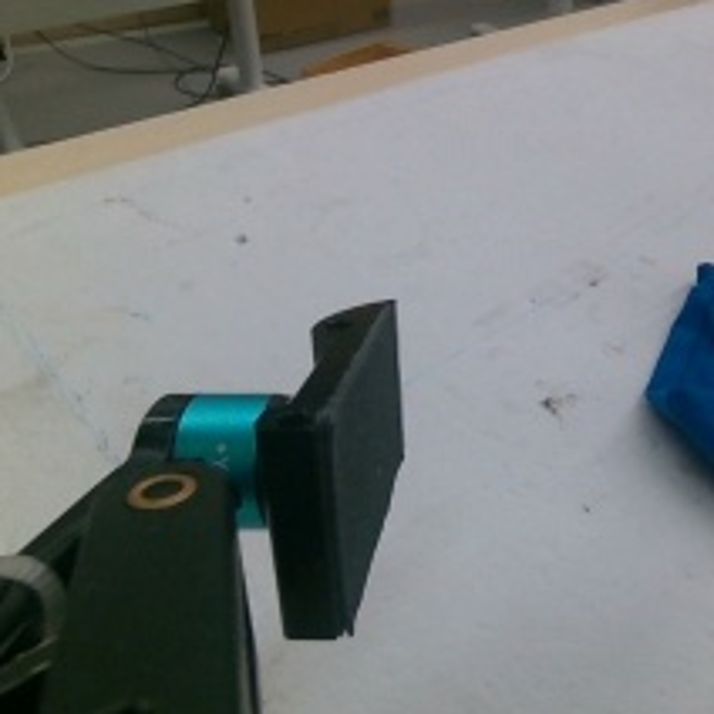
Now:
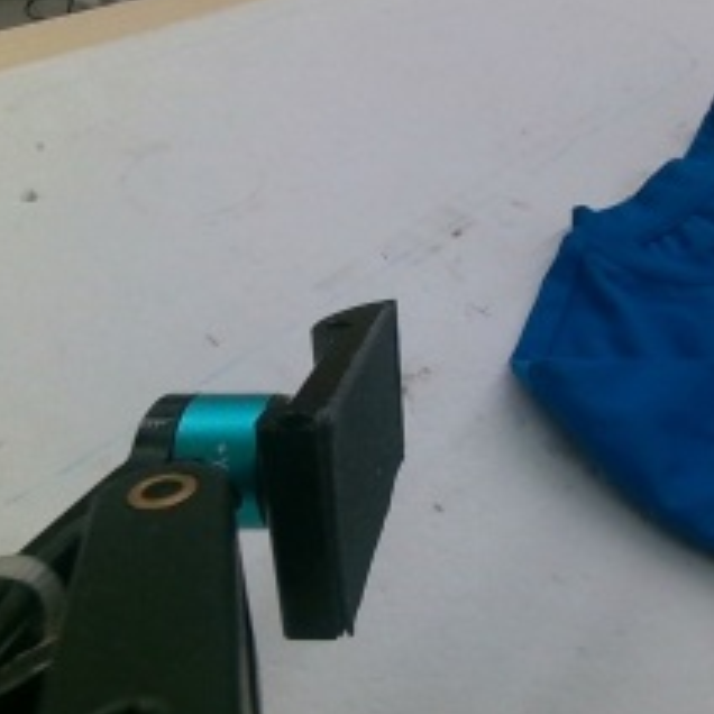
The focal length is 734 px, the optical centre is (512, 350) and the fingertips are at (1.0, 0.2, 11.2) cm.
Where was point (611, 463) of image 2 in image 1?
out of view
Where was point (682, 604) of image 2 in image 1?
out of view
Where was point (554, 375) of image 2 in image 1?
[689, 405]
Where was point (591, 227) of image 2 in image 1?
out of view
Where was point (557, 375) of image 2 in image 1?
[692, 405]
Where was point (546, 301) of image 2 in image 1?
[674, 343]
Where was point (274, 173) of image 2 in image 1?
[435, 227]
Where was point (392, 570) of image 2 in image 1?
[529, 567]
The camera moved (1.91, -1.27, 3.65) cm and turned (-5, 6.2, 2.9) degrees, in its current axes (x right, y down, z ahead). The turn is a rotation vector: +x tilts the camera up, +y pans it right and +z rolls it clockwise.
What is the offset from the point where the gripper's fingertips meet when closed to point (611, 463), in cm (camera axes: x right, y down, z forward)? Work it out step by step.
Match in image 1: out of view, so can't triangulate
Depth ≈ 19.1 cm
Right of the camera = (x − centre x) × depth / focal length = (611 − 512) × 19.1 / 734 = 2.6 cm
Down from the camera = (y − centre y) × depth / focal length = (463 − 350) × 19.1 / 734 = 2.9 cm
From the fingertips = (right, down, depth) − fingertips = (2.6, 2.9, 19.1) − (1.0, 0.2, 11.2) = (1.6, 2.7, 7.9) cm
Would the fingertips close on that exact spot? no
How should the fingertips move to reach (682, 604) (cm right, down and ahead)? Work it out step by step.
Match in image 1: out of view, so can't triangulate
Depth ≈ 17.9 cm
Right of the camera = (x − centre x) × depth / focal length = (682 − 512) × 17.9 / 734 = 4.1 cm
Down from the camera = (y − centre y) × depth / focal length = (604 − 350) × 17.9 / 734 = 6.2 cm
From the fingertips = (right, down, depth) − fingertips = (4.1, 6.2, 17.9) − (1.0, 0.2, 11.2) = (3.1, 6.0, 6.7) cm
Would the fingertips close on that exact spot? no
